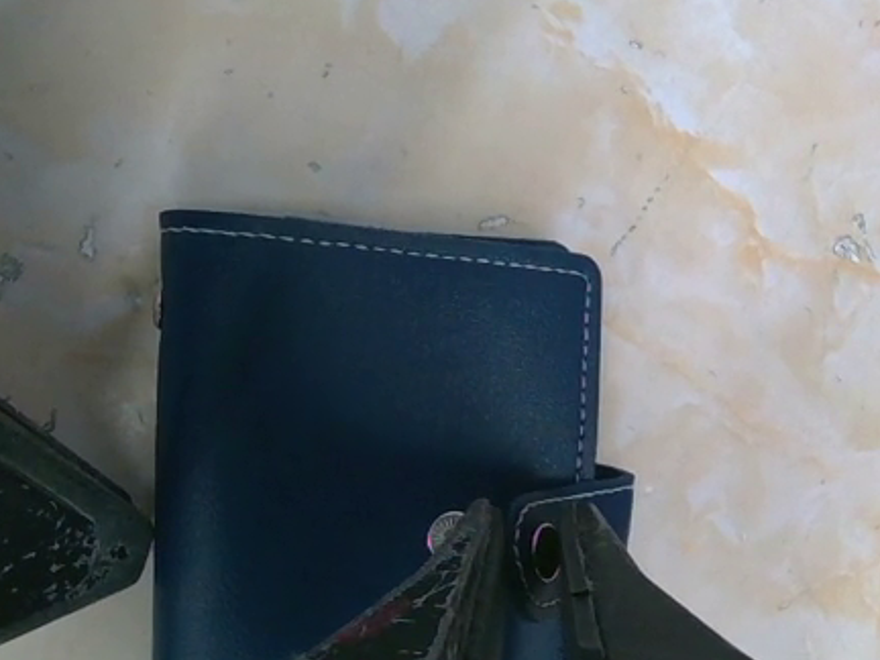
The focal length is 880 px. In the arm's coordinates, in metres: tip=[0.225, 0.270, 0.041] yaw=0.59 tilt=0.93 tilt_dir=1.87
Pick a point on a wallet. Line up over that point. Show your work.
Wallet: pixel (381, 363)
Spot straight below the gripper: (522, 512)
Gap right in the image: about -0.024 m
Gap up in the image: about 0.026 m
Image right, in the arm's axes = (cos(yaw), sin(yaw)) = (cos(0.59), sin(0.59)) = (0.831, 0.556)
Image up, in the arm's axes = (-sin(yaw), cos(yaw)) = (-0.556, 0.831)
Move = gap right * image right + gap up * image up = -0.024 * (0.831, 0.556) + 0.026 * (-0.556, 0.831) = (-0.034, 0.008) m
Target = tip + move = (0.225, 0.270) + (-0.034, 0.008) = (0.191, 0.278) m
Length of the move = sqrt((-0.034)^2 + 0.008^2) = 0.035 m
Lined up to begin with (within 0.02 m)? 0.035 >= 0.02, so no
